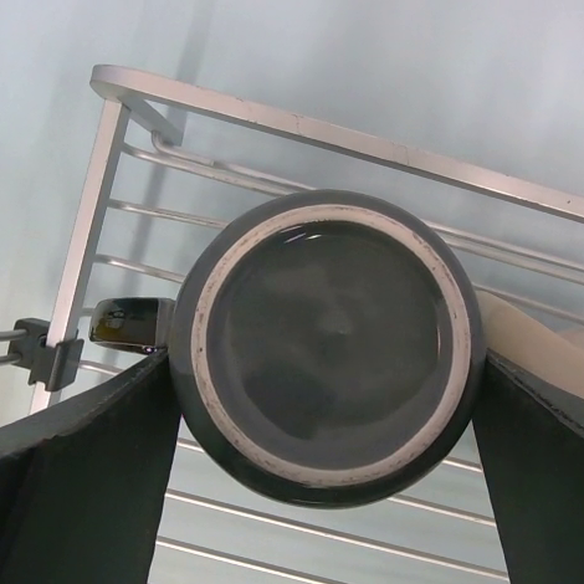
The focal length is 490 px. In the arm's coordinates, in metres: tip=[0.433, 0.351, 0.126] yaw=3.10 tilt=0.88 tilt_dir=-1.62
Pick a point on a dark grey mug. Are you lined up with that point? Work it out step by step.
Dark grey mug: at (332, 342)
Going straight down, the gripper lands at: (327, 356)
Offset right in the picture ~ 0.002 m
Offset up in the picture ~ 0.006 m
Picture right, in the arm's axes = (cos(yaw), sin(yaw)) = (cos(3.10), sin(3.10)) = (-0.999, 0.042)
Picture up, in the arm's axes = (-sin(yaw), cos(yaw)) = (-0.042, -0.999)
Move = offset right * picture right + offset up * picture up = 0.002 * (-0.999, 0.042) + 0.006 * (-0.042, -0.999) = (-0.002, -0.006) m
Goal = tip + move = (0.433, 0.351) + (-0.002, -0.006) = (0.431, 0.345) m
Distance to move = sqrt((-0.002)**2 + (-0.006)**2) = 0.006 m
Lined up (within 0.02 m)? 0.006 < 0.02, so yes
